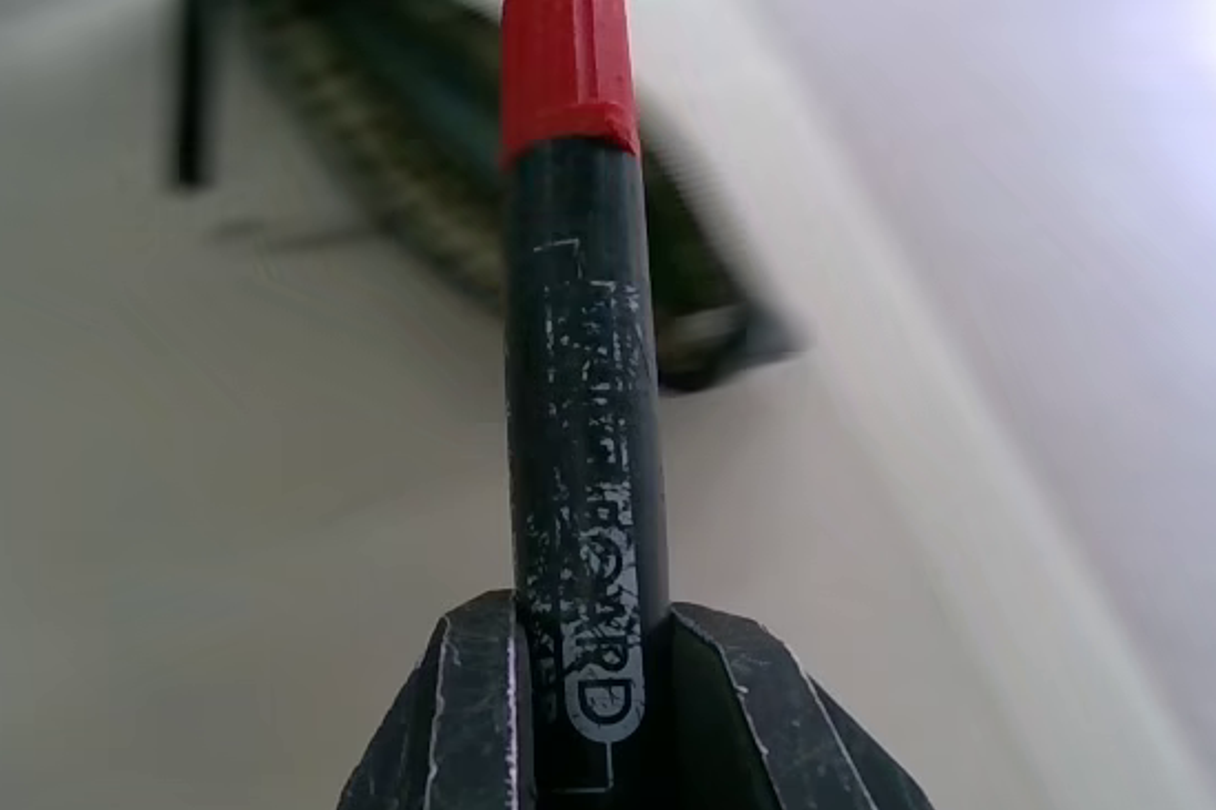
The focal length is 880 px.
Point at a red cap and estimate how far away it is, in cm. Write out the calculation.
Pixel: (570, 67)
Edges: (500, 83), (631, 76)
Apparent size = √((631 - 500)² + (83 - 76)²) = 131 px
Real size ≈ 1.6 cm
Distance = focal length · real size / apparent size = 880 · 1.6 / 131 = 10.7 cm
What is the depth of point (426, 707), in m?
0.07
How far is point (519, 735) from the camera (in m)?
0.07
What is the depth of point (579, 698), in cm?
8.4
